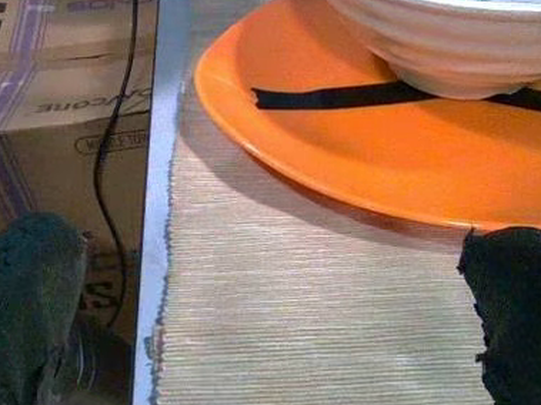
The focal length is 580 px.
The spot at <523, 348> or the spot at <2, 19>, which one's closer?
the spot at <523, 348>
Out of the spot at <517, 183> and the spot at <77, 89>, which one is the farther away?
the spot at <77, 89>
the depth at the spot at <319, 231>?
approximately 205mm
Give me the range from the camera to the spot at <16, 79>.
approximately 631mm
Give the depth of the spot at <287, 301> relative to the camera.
approximately 184mm
